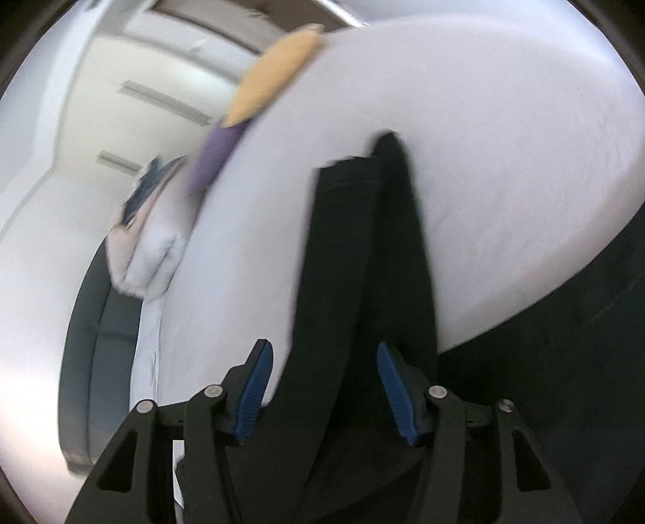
Say the depth of the spot at (173, 310). Use metres. Answer in JSON.
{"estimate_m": 0.882}
Say the depth of the spot at (293, 163). Use metres. Answer in JSON.
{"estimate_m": 0.363}
Say the depth of the spot at (319, 93). Use metres. Answer in JSON.
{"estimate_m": 0.384}
Say the depth of the spot at (217, 280). Use metres. Answer in JSON.
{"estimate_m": 0.508}
Say the depth of the spot at (237, 124). Use metres. Answer in JSON.
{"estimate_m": 0.860}
